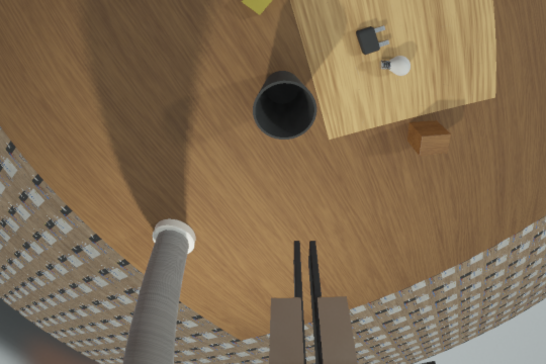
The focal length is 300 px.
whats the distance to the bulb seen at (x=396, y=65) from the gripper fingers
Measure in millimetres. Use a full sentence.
Measured from the fingertips, the bulb seen at (x=396, y=65) is 327 mm away.
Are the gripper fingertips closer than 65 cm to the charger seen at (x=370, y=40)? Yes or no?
Yes.
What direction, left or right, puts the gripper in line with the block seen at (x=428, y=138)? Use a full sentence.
Relative to the end effector, the block seen at (x=428, y=138) falls on the right.
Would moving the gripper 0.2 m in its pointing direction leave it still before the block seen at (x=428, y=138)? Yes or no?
Yes.
